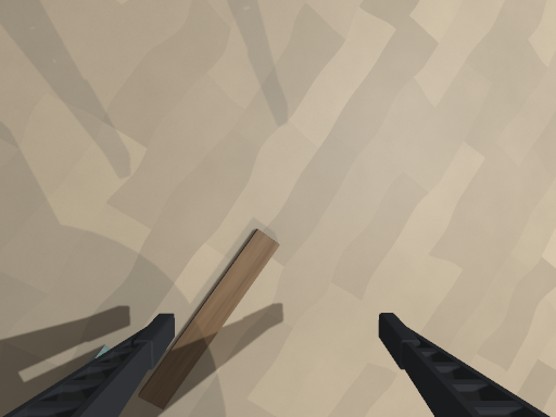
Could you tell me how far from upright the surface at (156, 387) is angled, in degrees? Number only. 90
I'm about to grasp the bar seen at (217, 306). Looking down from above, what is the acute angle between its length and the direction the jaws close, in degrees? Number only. 54
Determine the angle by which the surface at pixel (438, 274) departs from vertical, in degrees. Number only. 90
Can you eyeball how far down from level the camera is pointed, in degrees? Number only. 78
